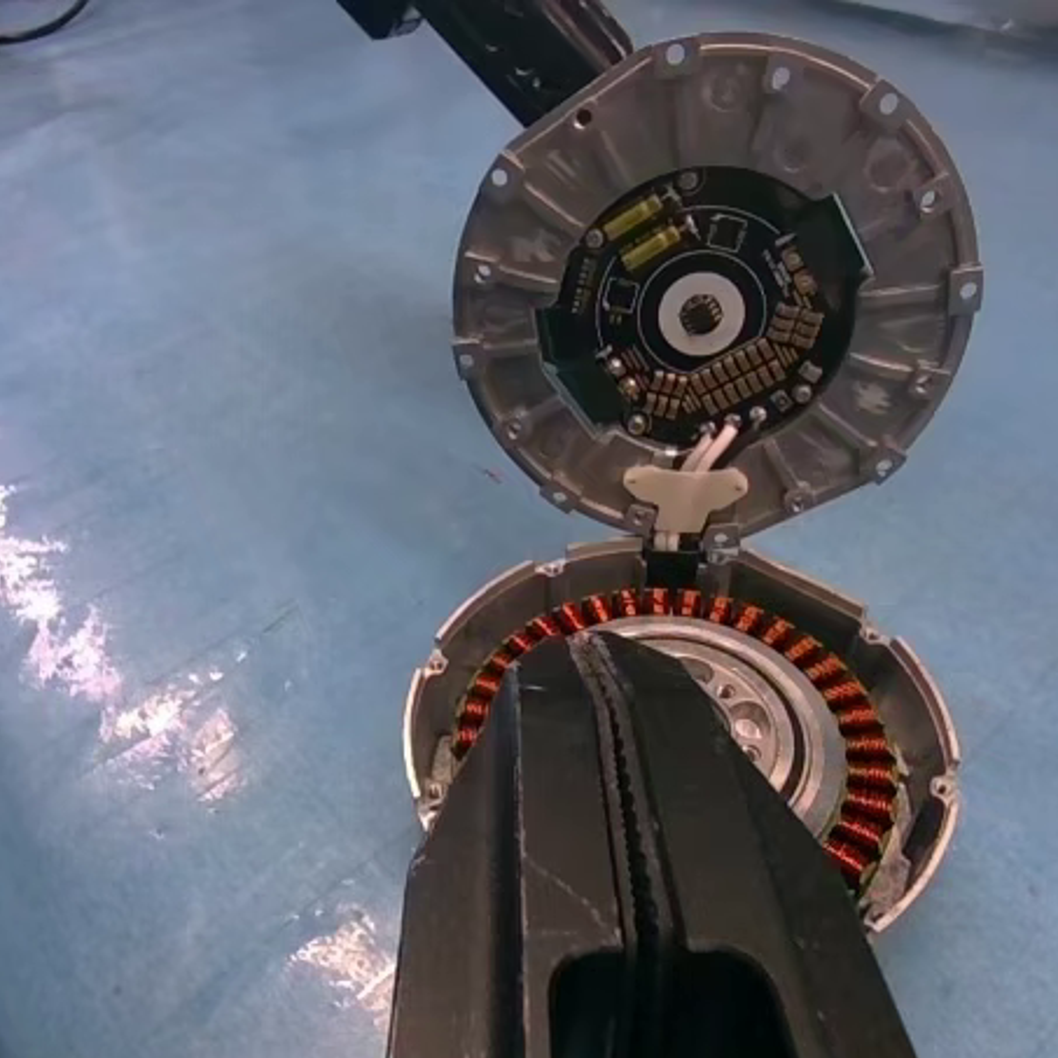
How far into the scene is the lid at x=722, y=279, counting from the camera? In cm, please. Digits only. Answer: 17.2
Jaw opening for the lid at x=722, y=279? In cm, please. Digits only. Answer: 9.3
